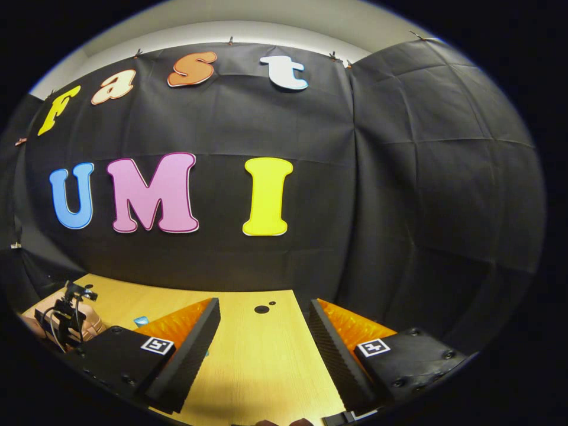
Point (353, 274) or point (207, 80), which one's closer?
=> point (207, 80)
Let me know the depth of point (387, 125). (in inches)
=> approximately 22.9 in
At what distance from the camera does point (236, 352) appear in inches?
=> approximately 14.6 in
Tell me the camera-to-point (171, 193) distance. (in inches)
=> approximately 22.1 in
